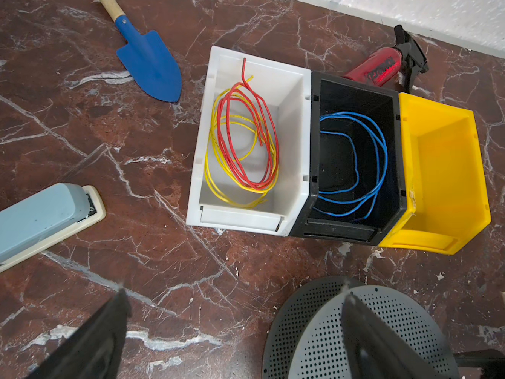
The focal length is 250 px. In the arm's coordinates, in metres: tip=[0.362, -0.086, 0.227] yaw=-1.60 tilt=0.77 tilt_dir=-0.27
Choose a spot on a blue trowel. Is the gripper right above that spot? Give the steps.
Blue trowel: at (147, 57)
Going straight down, the gripper lands at: (189, 265)
Offset right in the picture ≈ -0.065 m
Offset up in the picture ≈ 0.242 m
Picture right, in the arm's axes = (cos(yaw), sin(yaw)) = (cos(-1.60), sin(-1.60)) = (-0.029, -1.000)
Picture up, in the arm's axes = (-sin(yaw), cos(yaw)) = (1.000, -0.029)
Move = offset right × picture right + offset up × picture up = -0.065 × (-0.029, -1.000) + 0.242 × (1.000, -0.029) = (0.244, 0.058) m
Target = tip + move = (0.362, -0.086) + (0.244, 0.058) = (0.606, -0.028) m
Distance to move = √(0.244² + 0.058²) = 0.251 m
Lined up (within 0.02 m)? 0.251 ≥ 0.02, so no
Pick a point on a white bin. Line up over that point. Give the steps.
White bin: at (205, 144)
Going straight down, the gripper lands at: (189, 265)
Offset right in the picture ≈ 0.007 m
Offset up in the picture ≈ 0.112 m
Picture right, in the arm's axes = (cos(yaw), sin(yaw)) = (cos(-1.60), sin(-1.60)) = (-0.029, -1.000)
Picture up, in the arm's axes = (-sin(yaw), cos(yaw)) = (1.000, -0.029)
Move = offset right × picture right + offset up × picture up = 0.007 × (-0.029, -1.000) + 0.112 × (1.000, -0.029) = (0.112, -0.010) m
Target = tip + move = (0.362, -0.086) + (0.112, -0.010) = (0.474, -0.096) m
Distance to move = √(0.112² + (-0.010)²) = 0.112 m
Lined up before moving (within 0.02 m)? 0.112 ≥ 0.02, so no
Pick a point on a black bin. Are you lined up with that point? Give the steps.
Black bin: at (314, 137)
Going straight down, the gripper lands at: (189, 265)
Offset right in the picture ≈ 0.125 m
Offset up in the picture ≈ 0.127 m
Picture right, in the arm's axes = (cos(yaw), sin(yaw)) = (cos(-1.60), sin(-1.60)) = (-0.029, -1.000)
Picture up, in the arm's axes = (-sin(yaw), cos(yaw)) = (1.000, -0.029)
Move = offset right × picture right + offset up × picture up = 0.125 × (-0.029, -1.000) + 0.127 × (1.000, -0.029) = (0.123, -0.129) m
Target = tip + move = (0.362, -0.086) + (0.123, -0.129) = (0.485, -0.215) m
Distance to move = √(0.123² + (-0.129)²) = 0.178 m
Lined up (within 0.02 m)? 0.178 ≥ 0.02, so no
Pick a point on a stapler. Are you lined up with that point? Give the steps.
Stapler: at (2, 238)
Going straight down, the gripper lands at: (189, 265)
Offset right in the picture ≈ -0.163 m
Offset up in the picture ≈ 0.027 m
Picture right, in the arm's axes = (cos(yaw), sin(yaw)) = (cos(-1.60), sin(-1.60)) = (-0.029, -1.000)
Picture up, in the arm's axes = (-sin(yaw), cos(yaw)) = (1.000, -0.029)
Move = offset right × picture right + offset up × picture up = -0.163 × (-0.029, -1.000) + 0.027 × (1.000, -0.029) = (0.032, 0.162) m
Target = tip + move = (0.362, -0.086) + (0.032, 0.162) = (0.394, 0.076) m
Distance to move = √(0.032² + 0.162²) = 0.165 m
Lined up (within 0.02 m)? 0.165 ≥ 0.02, so no
